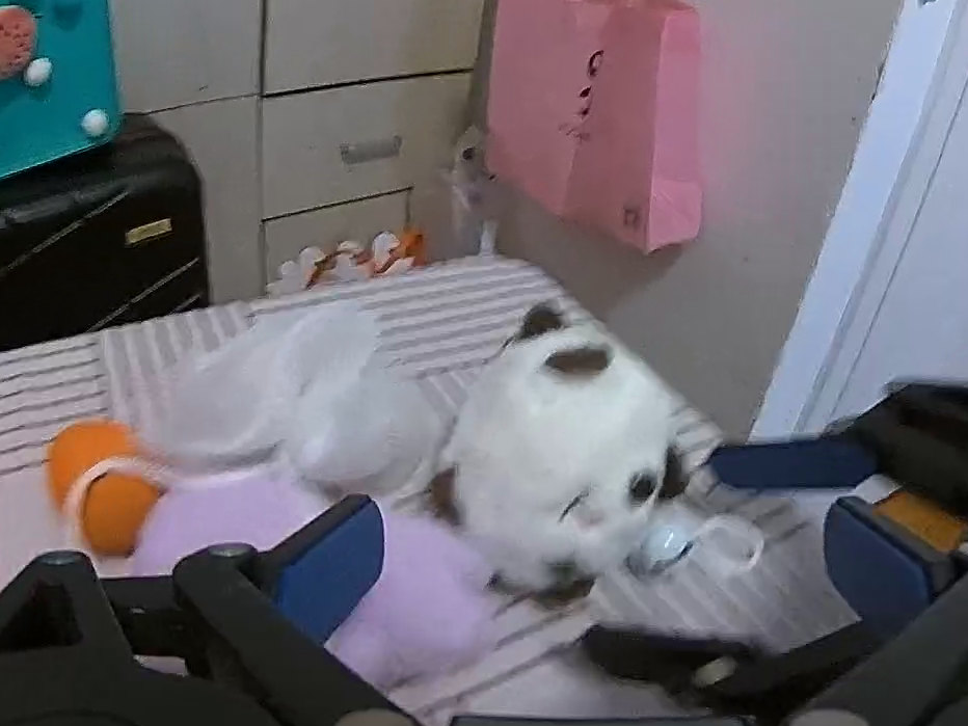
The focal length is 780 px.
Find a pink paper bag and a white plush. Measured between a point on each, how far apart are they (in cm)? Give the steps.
Pink paper bag: at (592, 108), depth ≈ 85.3 cm
White plush: at (558, 464), depth ≈ 20.7 cm
Difference across the image ≈ 28.2 cm
Depth difference = 85.3 - 20.7 = 64.6 cm
Distance = √(difference across the image² + depth difference²) = √(28.2² + 64.6²) = 70.5 cm
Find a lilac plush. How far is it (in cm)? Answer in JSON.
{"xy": [425, 619], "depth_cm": 19.2}
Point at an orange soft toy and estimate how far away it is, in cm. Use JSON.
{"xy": [113, 507], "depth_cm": 18.9}
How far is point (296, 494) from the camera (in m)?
0.20
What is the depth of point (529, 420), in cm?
21.3
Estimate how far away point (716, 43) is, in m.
0.79
